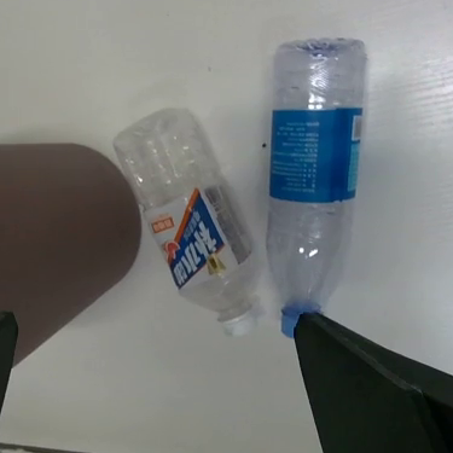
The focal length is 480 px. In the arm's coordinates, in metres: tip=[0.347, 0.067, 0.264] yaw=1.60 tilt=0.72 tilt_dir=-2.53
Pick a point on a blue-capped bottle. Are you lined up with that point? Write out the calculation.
Blue-capped bottle: pixel (319, 74)
Going straight down, the gripper lands at: (290, 203)
Error right in the image ~ 0.014 m
Error up in the image ~ 0.088 m
Image right, in the arm's axes = (cos(yaw), sin(yaw)) = (cos(1.60), sin(1.60)) = (-0.029, 1.000)
Image up, in the arm's axes = (-sin(yaw), cos(yaw)) = (-1.000, -0.029)
Move = error right * image right + error up * image up = 0.014 * (-0.029, 1.000) + 0.088 * (-1.000, -0.029) = (-0.088, 0.011) m
Target = tip + move = (0.347, 0.067) + (-0.088, 0.011) = (0.259, 0.078) m
Length of the move = sqrt((-0.088)**2 + 0.011**2) = 0.089 m
Lined up (within 0.02 m)? 0.089 >= 0.02, so no
